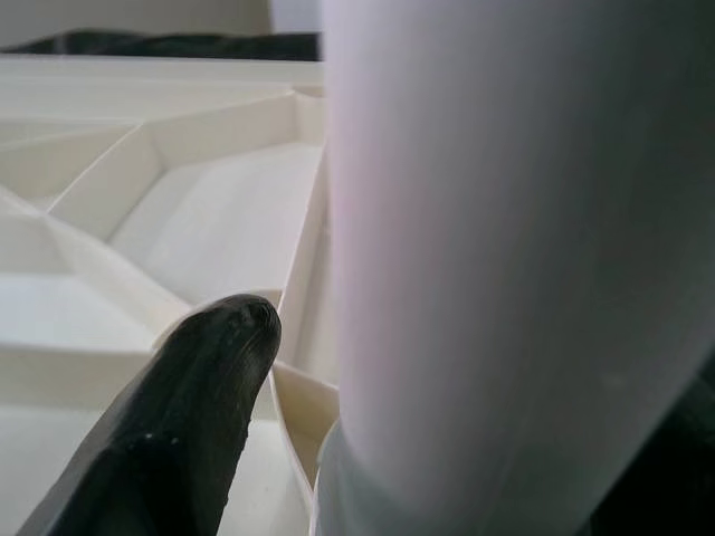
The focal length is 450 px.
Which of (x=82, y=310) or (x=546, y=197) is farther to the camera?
(x=82, y=310)

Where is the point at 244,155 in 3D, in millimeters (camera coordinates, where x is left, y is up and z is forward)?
(85, 81, 336)

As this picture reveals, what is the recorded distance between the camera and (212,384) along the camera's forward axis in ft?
0.22

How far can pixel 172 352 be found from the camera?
0.226ft

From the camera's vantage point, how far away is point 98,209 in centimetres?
25.9

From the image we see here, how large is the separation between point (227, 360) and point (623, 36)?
6.5cm

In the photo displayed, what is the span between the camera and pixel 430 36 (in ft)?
0.20

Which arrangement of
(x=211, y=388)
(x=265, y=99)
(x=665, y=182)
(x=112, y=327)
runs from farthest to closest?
1. (x=265, y=99)
2. (x=112, y=327)
3. (x=211, y=388)
4. (x=665, y=182)

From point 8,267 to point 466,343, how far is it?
0.763ft

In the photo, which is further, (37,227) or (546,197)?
(37,227)

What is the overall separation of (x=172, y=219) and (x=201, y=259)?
0.05m

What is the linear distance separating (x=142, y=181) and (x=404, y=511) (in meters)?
0.28

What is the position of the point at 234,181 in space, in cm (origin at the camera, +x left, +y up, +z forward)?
(8.4, 5.6, 30.6)

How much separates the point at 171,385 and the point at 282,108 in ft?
1.02

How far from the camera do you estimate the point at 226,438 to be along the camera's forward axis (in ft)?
0.21

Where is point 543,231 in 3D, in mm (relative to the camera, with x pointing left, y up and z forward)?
(-19, 3, 46)

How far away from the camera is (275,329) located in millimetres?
88

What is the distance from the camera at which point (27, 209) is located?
0.25 metres

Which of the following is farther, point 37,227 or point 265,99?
point 265,99

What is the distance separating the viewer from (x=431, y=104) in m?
0.06

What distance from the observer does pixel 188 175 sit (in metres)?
0.31

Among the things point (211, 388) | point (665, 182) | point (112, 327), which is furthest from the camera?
point (112, 327)

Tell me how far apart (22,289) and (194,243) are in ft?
0.26
